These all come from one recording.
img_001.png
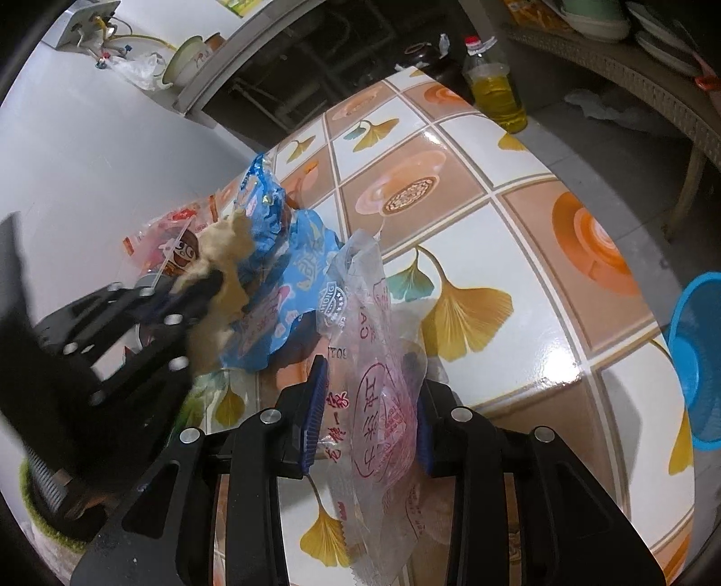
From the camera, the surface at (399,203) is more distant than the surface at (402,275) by 1 inch.
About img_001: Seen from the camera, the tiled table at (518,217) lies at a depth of 5 inches.
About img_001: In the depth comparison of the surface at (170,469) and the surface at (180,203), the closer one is the surface at (170,469).
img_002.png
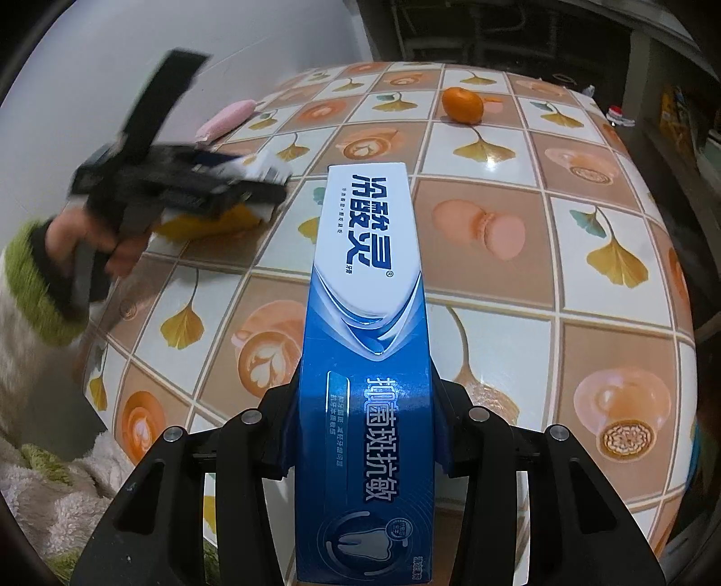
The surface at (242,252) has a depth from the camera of 8 inches.
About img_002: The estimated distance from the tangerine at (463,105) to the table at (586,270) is 7 inches.
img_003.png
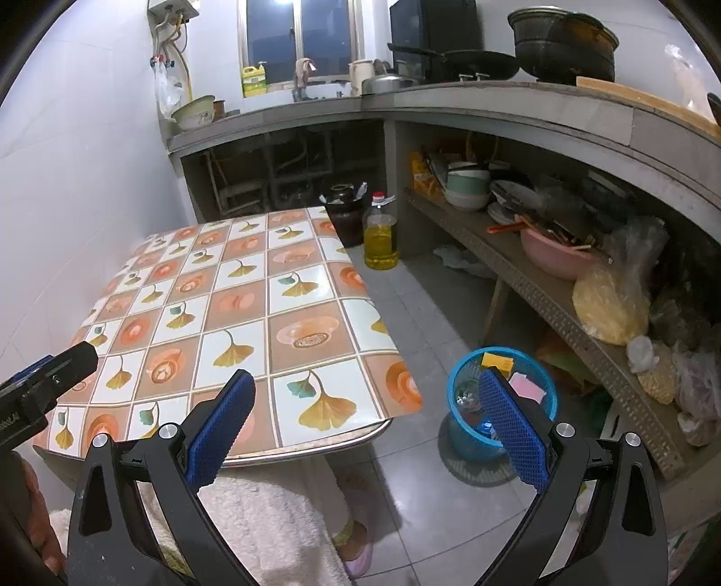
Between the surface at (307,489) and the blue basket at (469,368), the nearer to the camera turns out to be the surface at (307,489).
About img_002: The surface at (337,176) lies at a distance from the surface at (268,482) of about 7 inches.
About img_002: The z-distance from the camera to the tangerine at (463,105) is 8 inches.
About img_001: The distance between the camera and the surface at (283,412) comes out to 3 inches.
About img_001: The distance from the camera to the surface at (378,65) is 37 inches.
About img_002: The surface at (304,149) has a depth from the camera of 10 inches.
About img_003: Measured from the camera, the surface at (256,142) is 43 inches away.
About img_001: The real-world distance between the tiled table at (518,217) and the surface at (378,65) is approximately 51 inches.
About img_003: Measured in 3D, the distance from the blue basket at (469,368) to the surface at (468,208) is 21 inches.
